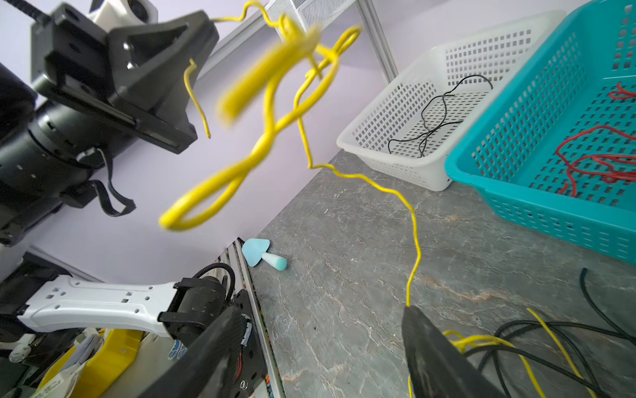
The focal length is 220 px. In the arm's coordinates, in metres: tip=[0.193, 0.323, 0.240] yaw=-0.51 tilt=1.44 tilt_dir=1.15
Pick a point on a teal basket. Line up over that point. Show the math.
Teal basket: pixel (553, 102)
Where the gripper would land: below the picture
Gap right in the picture ≈ 0.287 m
Gap up in the picture ≈ 0.283 m
Picture right, in the arm's axes = (cos(yaw), sin(yaw)) = (cos(-0.51), sin(-0.51)) = (0.873, -0.488)
Picture up, in the arm's axes = (-sin(yaw), cos(yaw)) = (0.488, 0.873)
Move = gap right × picture right + gap up × picture up = 0.287 × (0.873, -0.488) + 0.283 × (0.488, 0.873) = (0.389, 0.107) m
Goal = tip + move = (0.193, 0.323) + (0.389, 0.107) = (0.582, 0.430) m
Distance to move = √(0.389² + 0.107²) = 0.403 m
Already lined up (within 0.02 m)? 0.403 ≥ 0.02, so no
